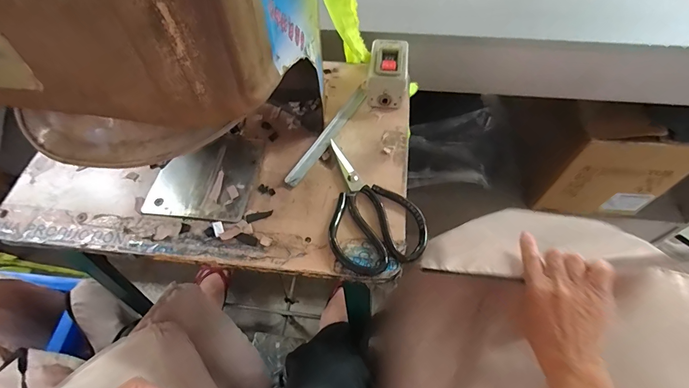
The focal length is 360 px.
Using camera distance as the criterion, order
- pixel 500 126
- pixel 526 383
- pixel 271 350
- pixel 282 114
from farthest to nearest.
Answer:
pixel 500 126 → pixel 271 350 → pixel 282 114 → pixel 526 383

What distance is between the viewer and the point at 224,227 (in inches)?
16.29

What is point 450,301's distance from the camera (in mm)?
512

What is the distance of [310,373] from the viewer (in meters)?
0.484

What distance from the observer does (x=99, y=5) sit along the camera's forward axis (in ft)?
0.587

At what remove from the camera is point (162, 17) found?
178 millimetres

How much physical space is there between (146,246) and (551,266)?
1.480 feet

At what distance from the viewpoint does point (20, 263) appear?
2.587 feet

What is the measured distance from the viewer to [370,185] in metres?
0.433

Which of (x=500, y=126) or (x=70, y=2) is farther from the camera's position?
(x=500, y=126)

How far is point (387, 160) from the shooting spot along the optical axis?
1.526ft

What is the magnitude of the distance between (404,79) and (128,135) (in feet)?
1.100

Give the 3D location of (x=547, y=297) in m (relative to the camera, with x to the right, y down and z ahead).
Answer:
(0.212, 0.108, 0.378)

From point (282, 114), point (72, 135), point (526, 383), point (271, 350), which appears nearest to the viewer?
point (72, 135)

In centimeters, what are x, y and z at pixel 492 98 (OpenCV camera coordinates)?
(46.7, -30.0, 116.1)

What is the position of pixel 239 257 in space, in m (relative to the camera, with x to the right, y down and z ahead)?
(-0.117, 0.071, 0.397)

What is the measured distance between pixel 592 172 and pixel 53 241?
103.8cm

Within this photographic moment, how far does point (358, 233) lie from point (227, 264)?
149mm

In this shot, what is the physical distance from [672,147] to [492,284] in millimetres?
609

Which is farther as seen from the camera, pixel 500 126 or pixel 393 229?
pixel 500 126

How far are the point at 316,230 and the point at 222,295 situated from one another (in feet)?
2.014

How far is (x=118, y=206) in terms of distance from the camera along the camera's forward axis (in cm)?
42.9

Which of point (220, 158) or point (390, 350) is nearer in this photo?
point (220, 158)
